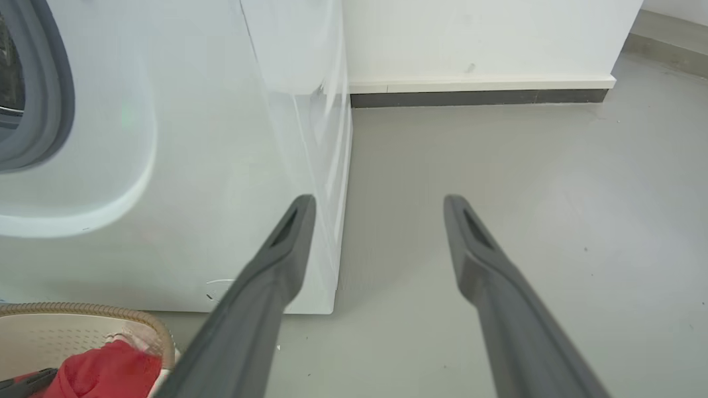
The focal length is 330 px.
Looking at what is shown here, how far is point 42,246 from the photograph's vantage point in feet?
1.255

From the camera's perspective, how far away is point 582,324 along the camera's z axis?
1.539 feet

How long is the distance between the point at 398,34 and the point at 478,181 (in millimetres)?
390

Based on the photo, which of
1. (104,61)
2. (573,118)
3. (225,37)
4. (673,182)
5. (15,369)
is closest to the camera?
(225,37)

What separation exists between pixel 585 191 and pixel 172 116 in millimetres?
722

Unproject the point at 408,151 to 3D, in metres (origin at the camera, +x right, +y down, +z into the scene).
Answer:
(0.129, -0.112, 0.761)

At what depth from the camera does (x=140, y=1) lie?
177 millimetres

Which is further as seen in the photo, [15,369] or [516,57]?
[516,57]

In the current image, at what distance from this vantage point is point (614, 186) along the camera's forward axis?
2.085 ft

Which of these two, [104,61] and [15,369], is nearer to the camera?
[104,61]

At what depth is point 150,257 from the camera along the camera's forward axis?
15.24 inches

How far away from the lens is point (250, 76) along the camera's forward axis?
0.209m

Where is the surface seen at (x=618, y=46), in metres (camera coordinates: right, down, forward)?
(0.619, -0.357, 0.699)

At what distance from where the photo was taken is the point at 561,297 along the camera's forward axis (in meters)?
0.499

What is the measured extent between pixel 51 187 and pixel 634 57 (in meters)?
1.446

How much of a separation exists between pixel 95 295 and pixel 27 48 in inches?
14.81

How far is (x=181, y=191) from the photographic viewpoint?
0.295 m

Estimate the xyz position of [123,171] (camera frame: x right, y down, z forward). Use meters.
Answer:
(-0.211, -0.026, 0.307)

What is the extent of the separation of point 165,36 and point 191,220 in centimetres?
18.5

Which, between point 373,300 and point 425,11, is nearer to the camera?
point 373,300

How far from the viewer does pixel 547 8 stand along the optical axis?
0.664 m

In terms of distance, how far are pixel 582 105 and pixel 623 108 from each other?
0.343ft

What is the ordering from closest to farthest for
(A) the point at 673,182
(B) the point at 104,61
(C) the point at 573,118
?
(B) the point at 104,61
(A) the point at 673,182
(C) the point at 573,118
